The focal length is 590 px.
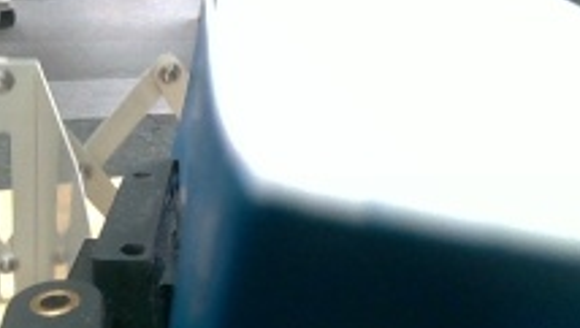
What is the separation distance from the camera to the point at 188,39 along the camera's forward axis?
198.8 cm

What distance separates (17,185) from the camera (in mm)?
234

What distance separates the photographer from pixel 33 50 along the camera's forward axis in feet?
5.555

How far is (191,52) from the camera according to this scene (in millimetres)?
1909

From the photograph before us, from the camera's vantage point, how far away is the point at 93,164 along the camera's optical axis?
25.7 centimetres

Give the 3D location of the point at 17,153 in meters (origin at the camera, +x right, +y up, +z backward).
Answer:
(-0.110, 0.004, -0.226)

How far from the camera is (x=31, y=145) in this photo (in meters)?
0.225

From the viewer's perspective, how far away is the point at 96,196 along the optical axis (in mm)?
267

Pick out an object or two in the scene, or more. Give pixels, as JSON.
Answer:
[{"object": "blue book", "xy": [475, 256]}]

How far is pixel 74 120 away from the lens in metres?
1.463
